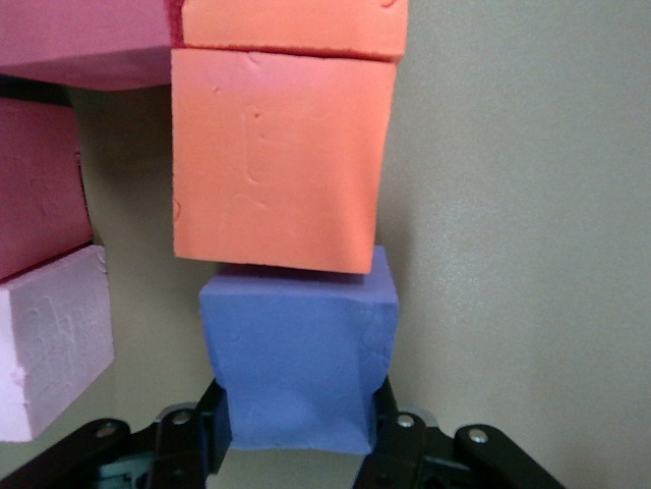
Q1. Which object, point [589, 333] or point [43, 252], has more distance to the camera?
A1. point [589, 333]

Q2. Guess how far point [633, 355] is from the lens.
A2. about 17.9 cm

Q3. I'm trying to figure out if point [232, 274] or point [140, 223] is closer to the camera. Which?
A3. point [232, 274]

Q4. I'm checking: point [149, 304] further than 10 cm from the camera?
A4. yes

